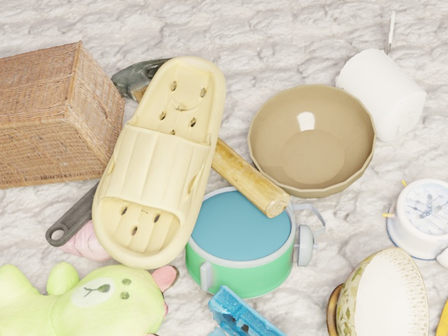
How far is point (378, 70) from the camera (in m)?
0.786
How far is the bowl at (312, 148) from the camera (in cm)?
79.1
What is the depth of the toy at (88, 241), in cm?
73.9
